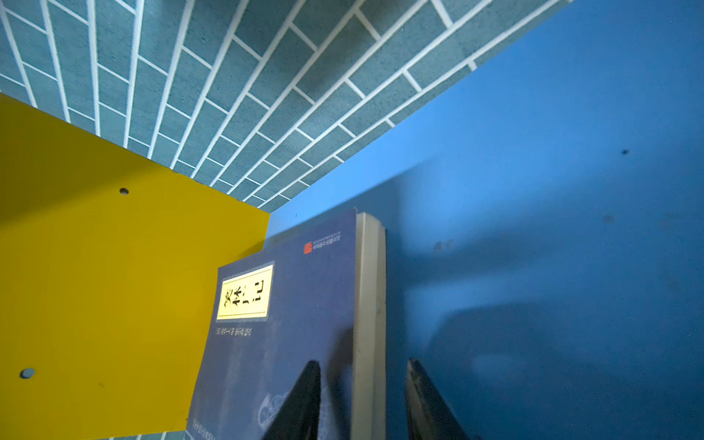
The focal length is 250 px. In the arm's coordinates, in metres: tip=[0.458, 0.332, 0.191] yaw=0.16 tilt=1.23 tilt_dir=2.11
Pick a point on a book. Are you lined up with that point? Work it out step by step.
Book: pixel (299, 307)
Spot straight below the gripper: (362, 373)
Error right in the image ≈ -0.042 m
Error up in the image ≈ 0.032 m
Image right, in the arm's axes = (cos(yaw), sin(yaw)) = (cos(0.16), sin(0.16)) = (0.987, 0.159)
Image up, in the arm's axes = (-sin(yaw), cos(yaw)) = (-0.159, 0.987)
Move = error right × image right + error up × image up = -0.042 × (0.987, 0.159) + 0.032 × (-0.159, 0.987) = (-0.047, 0.025) m
Target = tip + move = (0.458, 0.332) + (-0.047, 0.025) = (0.411, 0.357) m
Length of the move = √((-0.047)² + 0.025²) = 0.053 m
Lined up (within 0.02 m)? 0.053 ≥ 0.02, so no
